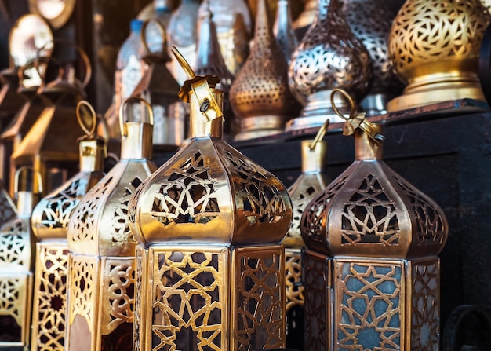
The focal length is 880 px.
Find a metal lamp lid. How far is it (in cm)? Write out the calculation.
Position in the image: (210, 189)
Edges: (179, 59), (237, 243)
Apparent size = √((237 - 179)² + (243 - 59)²) = 193 px
Physical size ≈ 19.8 cm
Depth = focal length · physical size / apparent size = 880 · 19.8 / 193 = 90.3 cm
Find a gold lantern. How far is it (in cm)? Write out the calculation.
Position in the image: (294, 236)
Edges: (288, 346), (327, 120)
Apparent size = √((327 - 288)² + (346 - 120)²) = 229 px
Physical size ≈ 28.9 cm
Depth = focal length · physical size / apparent size = 880 · 28.9 / 229 = 111.1 cm
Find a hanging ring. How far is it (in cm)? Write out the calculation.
Position in the image: (123, 109)
Edges: (119, 122), (148, 103)
Apparent size = √((148 - 119)² + (122 - 103)²) = 35 px
Physical size ≈ 4.3 cm
Depth = focal length · physical size / apparent size = 880 · 4.3 / 35 = 108.1 cm
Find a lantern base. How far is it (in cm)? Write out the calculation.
Position in the image: (435, 93)
Edges: (388, 102), (480, 86)
Apparent size = √((480 - 388)² + (102 - 86)²) = 93 px
Physical size ≈ 12.5 cm
Depth = focal length · physical size / apparent size = 880 · 12.5 / 93 = 118.3 cm
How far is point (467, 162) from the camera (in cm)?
108.3
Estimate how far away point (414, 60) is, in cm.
120.3
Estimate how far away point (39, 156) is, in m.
1.590
